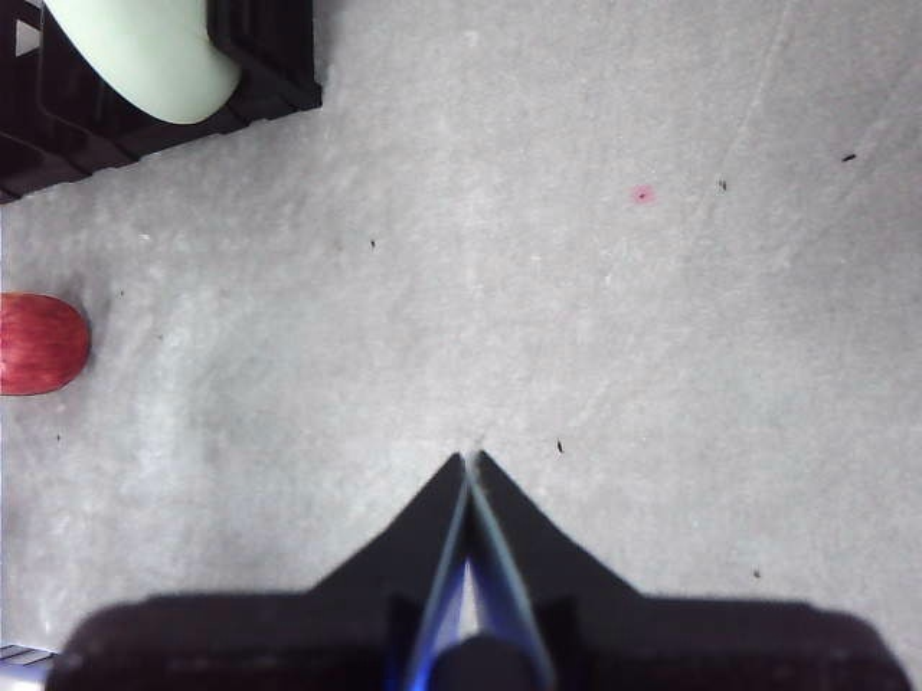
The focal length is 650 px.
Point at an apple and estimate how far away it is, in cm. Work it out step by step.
Pixel: (39, 341)
Edge pixels: (46, 295), (46, 393)
Size in the image = 393 - 295 = 98 px
True size ≈ 6.9 cm
Depth = focal length * true size / size in the image = 650 * 6.9 / 98 = 45.8 cm
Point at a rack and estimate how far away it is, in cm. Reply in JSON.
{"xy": [267, 56], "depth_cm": 37.6}
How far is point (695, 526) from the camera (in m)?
0.302
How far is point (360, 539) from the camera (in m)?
0.374
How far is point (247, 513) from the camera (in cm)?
40.9
